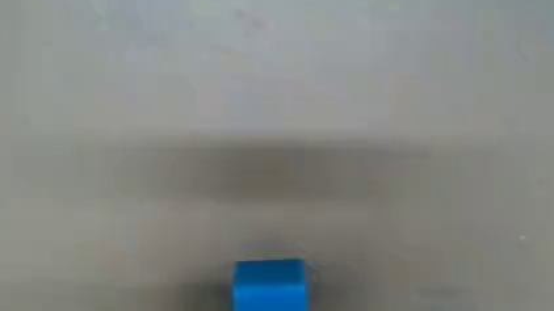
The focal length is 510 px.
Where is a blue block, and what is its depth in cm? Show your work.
Position in the image: (269, 303)
Edges: (231, 305), (309, 305)
Span in the image = 309 - 231 = 78 px
True span ≈ 3.6 cm
Distance = focal length · true span / span in the image = 510 · 3.6 / 78 = 23.5 cm
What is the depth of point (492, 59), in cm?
25.0
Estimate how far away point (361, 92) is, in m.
0.25
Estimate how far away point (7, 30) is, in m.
0.25
